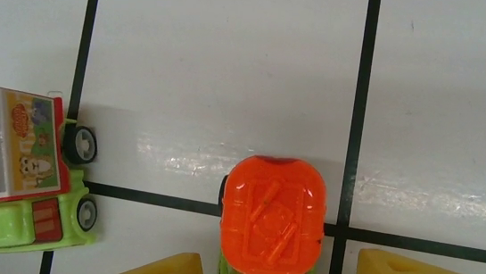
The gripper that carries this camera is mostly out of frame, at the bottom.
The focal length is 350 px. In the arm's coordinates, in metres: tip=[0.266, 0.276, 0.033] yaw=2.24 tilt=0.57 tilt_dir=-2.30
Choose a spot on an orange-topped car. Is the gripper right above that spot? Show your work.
Orange-topped car: pixel (272, 196)
Going straight down, the gripper lands at: (278, 270)
Gap right in the picture ≈ 0.001 m
Gap up in the picture ≈ 0.020 m
Picture right, in the arm's axes = (cos(yaw), sin(yaw)) = (cos(2.24), sin(2.24)) = (-0.620, 0.784)
Picture up, in the arm's axes = (-sin(yaw), cos(yaw)) = (-0.784, -0.620)
Move = gap right · picture right + gap up · picture up = 0.001 · (-0.620, 0.784) + 0.020 · (-0.784, -0.620) = (-0.016, -0.012) m
New position = tip + move = (0.266, 0.276) + (-0.016, -0.012) = (0.250, 0.264) m
Length of the move = √((-0.016)² + (-0.012)²) = 0.02000 m
Lined up (within 0.02 m)? 0.02000 ≥ 0.02, so no
